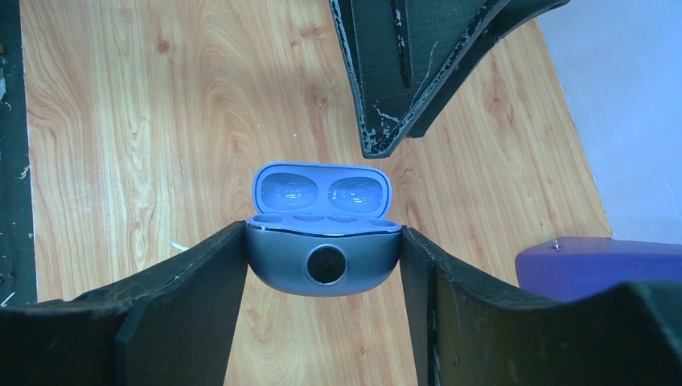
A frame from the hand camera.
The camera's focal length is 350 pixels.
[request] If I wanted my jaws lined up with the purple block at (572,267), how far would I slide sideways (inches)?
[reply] Right 10.6 inches
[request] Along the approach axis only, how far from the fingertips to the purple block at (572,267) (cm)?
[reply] About 9.8 centimetres
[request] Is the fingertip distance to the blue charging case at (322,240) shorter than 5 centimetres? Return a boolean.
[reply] True
